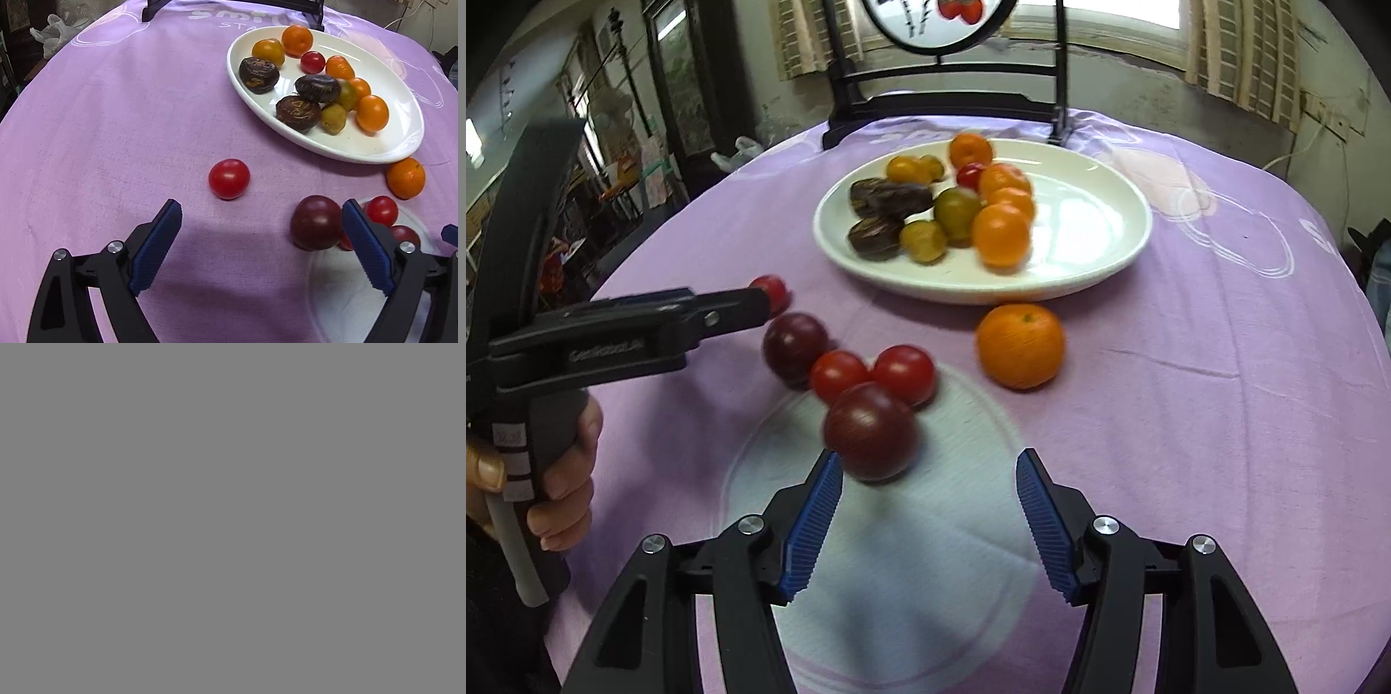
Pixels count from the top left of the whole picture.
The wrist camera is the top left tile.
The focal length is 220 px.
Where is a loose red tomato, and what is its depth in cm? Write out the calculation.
Position in the image: (229, 177)
Opposite edges: (214, 193), (244, 163)
Size in the image = sqrt((244 - 214)**2 + (193 - 163)**2) = 42 px
Real size ~ 3.1 cm
Distance = focal length * real size / size in the image = 220 * 3.1 / 42 = 16.2 cm
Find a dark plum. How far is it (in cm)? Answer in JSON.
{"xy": [316, 223], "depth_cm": 12.9}
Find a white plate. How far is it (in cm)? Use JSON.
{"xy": [402, 94], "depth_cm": 26.3}
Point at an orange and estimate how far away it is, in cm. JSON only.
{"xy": [405, 177], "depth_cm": 17.2}
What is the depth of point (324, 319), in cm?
11.2
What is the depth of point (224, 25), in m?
0.324
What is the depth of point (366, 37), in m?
0.414
